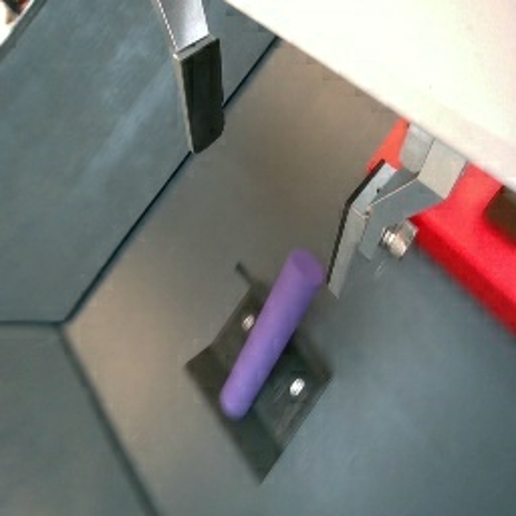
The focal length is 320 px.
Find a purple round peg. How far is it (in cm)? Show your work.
Position in the image: (301, 275)
Opposite edges: (255, 326), (284, 343)
Size in the image = √((284 - 255)² + (343 - 326)²) = 34 px
Real size ≈ 2.9 cm
Depth = focal length × real size / size in the image = 320 × 2.9 / 34 = 27.3 cm
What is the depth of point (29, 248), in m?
0.402
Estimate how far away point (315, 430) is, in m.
0.334
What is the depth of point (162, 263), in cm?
41.8
